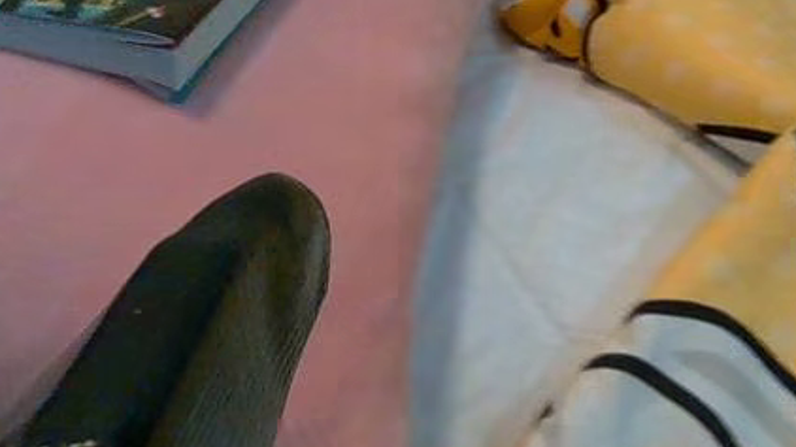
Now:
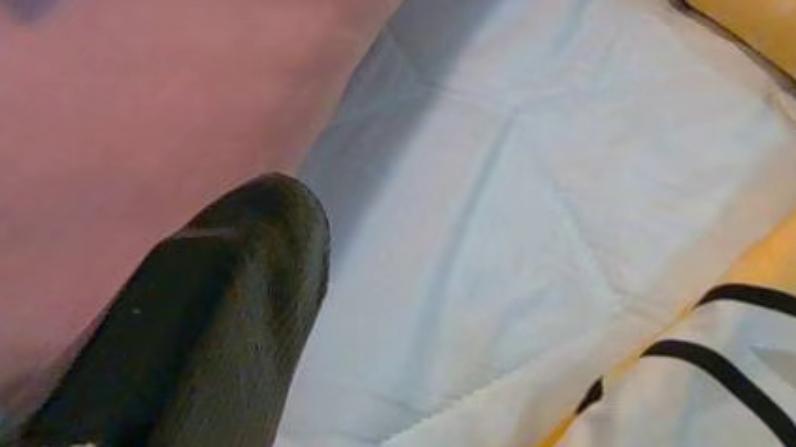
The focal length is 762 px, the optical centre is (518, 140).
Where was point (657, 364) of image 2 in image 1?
[595, 376]
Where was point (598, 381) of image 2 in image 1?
[548, 401]
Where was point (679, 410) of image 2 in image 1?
[618, 412]
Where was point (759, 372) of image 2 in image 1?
[677, 369]
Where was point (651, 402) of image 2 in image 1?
[591, 407]
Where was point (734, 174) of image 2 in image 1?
[650, 216]
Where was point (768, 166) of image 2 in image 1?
[679, 206]
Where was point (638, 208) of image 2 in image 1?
[570, 254]
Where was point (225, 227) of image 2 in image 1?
on the gripper
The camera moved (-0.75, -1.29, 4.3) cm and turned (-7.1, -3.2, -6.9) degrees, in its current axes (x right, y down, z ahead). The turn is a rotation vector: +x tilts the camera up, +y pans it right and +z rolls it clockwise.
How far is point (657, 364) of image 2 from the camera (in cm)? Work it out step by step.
Same point in image 1: (595, 376)
Lens distortion: small
Corrected for the turn = (595, 376) rotated by (7.1, 3.2, 6.9) degrees = (612, 287)
Disparity in y = 287 - 364 = -77 px
Pixels from centre = 287 - 140 = 147 px
Depth = (focal length * move down - pixels from centre * move ahead) / disparity = (762 * (-1.29) - 147 * 4.3) / (-77) = (-982.98 - 632.1) / (-77) = -1615.08 / (-77) = 21.0 cm
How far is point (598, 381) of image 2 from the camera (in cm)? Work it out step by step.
Same point in image 1: (548, 401)
Lens distortion: small
Corrected for the turn = (548, 401) rotated by (7.1, 3.2, 6.9) degrees = (564, 304)
Disparity in y = 304 - 381 = -77 px
Pixels from centre = 304 - 140 = 164 px
Depth = (focal length * move down - pixels from centre * move ahead) / disparity = (762 * (-1.29) - 164 * 4.3) / (-77) = (-982.98 - 705.2) / (-77) = -1688.18 / (-77) = 21.9 cm
